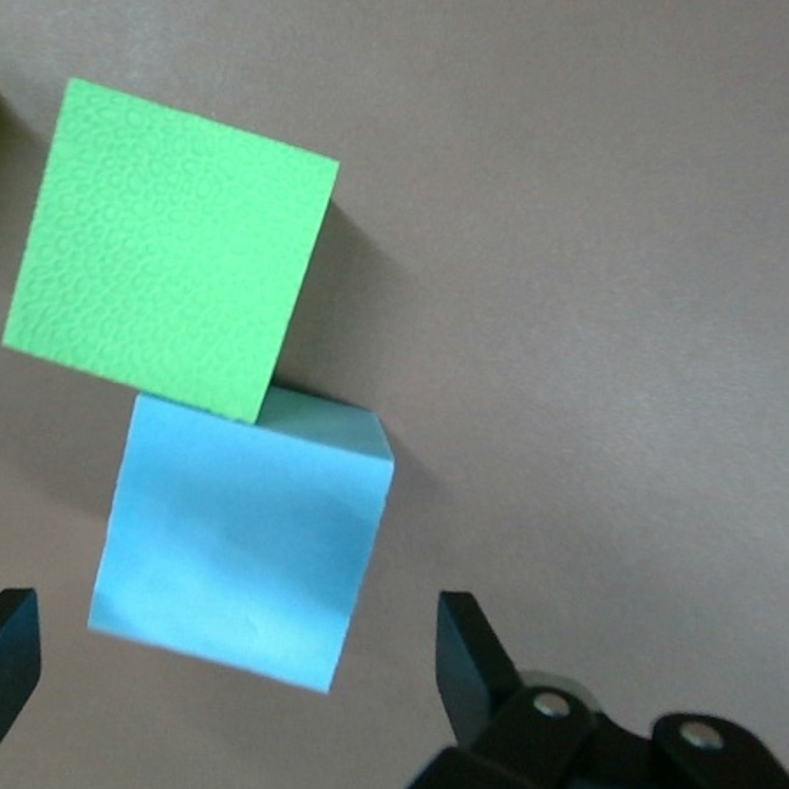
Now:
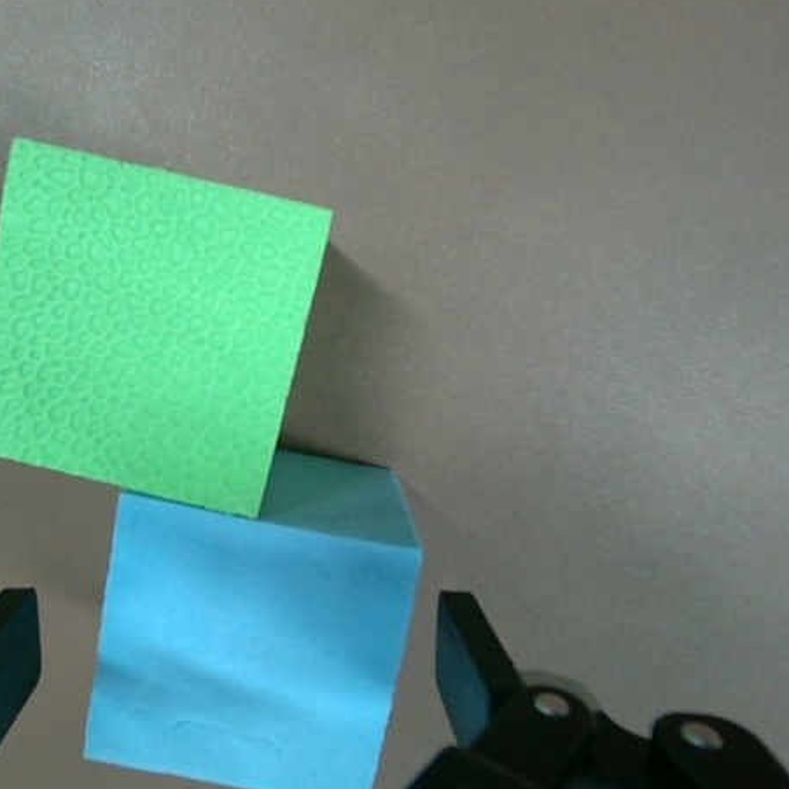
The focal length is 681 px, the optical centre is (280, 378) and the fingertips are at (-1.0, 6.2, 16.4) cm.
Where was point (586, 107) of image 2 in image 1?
[571, 98]
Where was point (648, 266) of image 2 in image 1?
[614, 245]
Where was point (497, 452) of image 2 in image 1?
[469, 403]
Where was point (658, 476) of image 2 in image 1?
[610, 435]
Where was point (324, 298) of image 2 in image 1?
[325, 251]
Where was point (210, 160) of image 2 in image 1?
[233, 119]
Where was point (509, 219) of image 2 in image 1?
[495, 193]
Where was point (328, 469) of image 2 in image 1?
[318, 403]
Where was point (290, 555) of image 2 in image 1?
[279, 460]
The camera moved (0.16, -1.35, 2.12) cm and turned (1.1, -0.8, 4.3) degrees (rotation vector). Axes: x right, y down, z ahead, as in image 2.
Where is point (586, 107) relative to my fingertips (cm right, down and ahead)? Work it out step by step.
Match in image 1: (571, 98)
Lens distortion: small
With the camera's turn undone = (571, 98) rotated by (-1.1, 0.8, -4.3) degrees = (559, 90)
Disparity in x = 559 - 586 = -27 px
Pixels from centre = 559 - 280 = 279 px
Depth = (focal length * move right - pixels from centre * move ahead) / disparity = (681 * 0.16 - 279 * 2.12) / (-27) = (108.96 - 591.48) / (-27) = -482.52 / (-27) = 17.9 cm
Right of the camera ~ 8.2 cm
Down from the camera ~ -7.2 cm
From the fingertips = (right, down, depth) - fingertips = (8.2, -7.2, 17.9) - (-1.0, 6.2, 16.4) = (9.2, -13.4, 1.5) cm
Would closing now pinch that exact spot? no
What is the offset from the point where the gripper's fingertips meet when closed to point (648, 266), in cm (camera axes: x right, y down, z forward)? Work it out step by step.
Match in image 1: (614, 245)
Lens distortion: small
With the camera's turn undone = (614, 245) rotated by (-1.1, 0.8, -4.3) degrees = (614, 233)
Disparity in x = 614 - 648 = -34 px
Pixels from centre = 614 - 280 = 334 px
Depth = (focal length * move right - pixels from centre * move ahead) / disparity = (681 * 0.16 - 334 * 2.12) / (-34) = (108.96 - 708.08) / (-34) = -599.12 / (-34) = 17.6 cm
Right of the camera = (x - centre x) * depth / focal length = (648 - 280) * 17.6 / 681 = 9.5 cm
Down from the camera = (y - centre y) * depth / focal length = (266 - 378) * 17.6 / 681 = -2.9 cm
From the fingertips = (right, down, depth) - fingertips = (9.5, -2.9, 17.6) - (-1.0, 6.2, 16.4) = (10.5, -9.1, 1.2) cm
Would closing now pinch that exact spot? no
